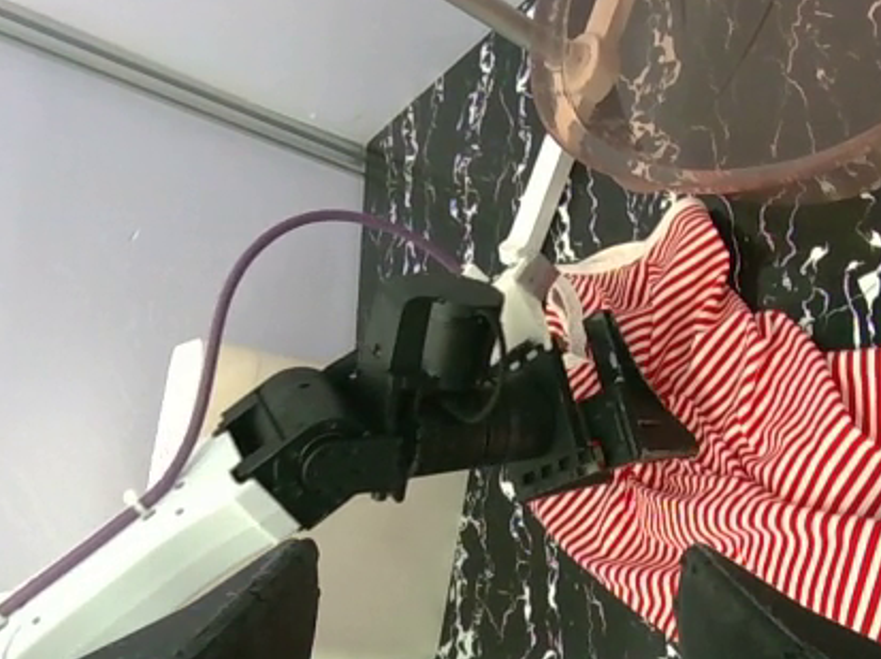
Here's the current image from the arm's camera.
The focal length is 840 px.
Operator: i need the depth for the striped cloth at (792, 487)
Reply in plain English.
Robot: The camera is 50.7cm from the striped cloth.
Operator: Should the end effector go left or right so it's aligned with the striped cloth? Reply in plain English.
Robot: I'd say right.
